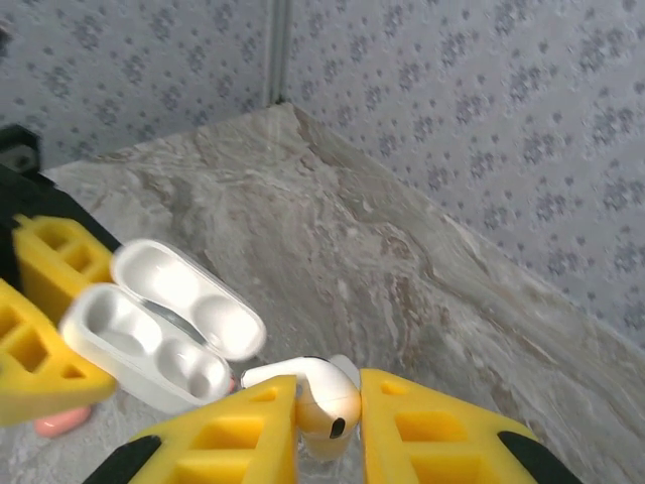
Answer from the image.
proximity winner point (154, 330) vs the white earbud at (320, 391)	the white earbud at (320, 391)
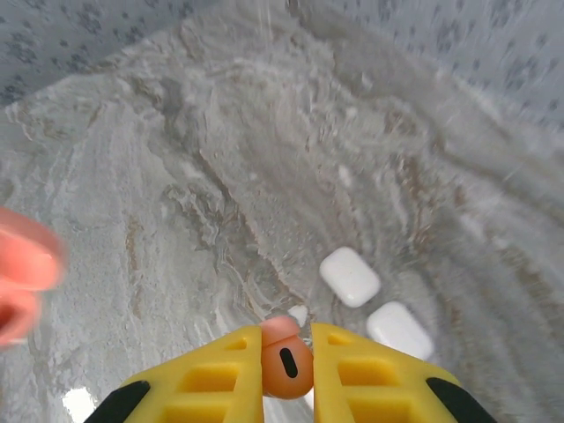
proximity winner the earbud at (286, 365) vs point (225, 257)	the earbud at (286, 365)
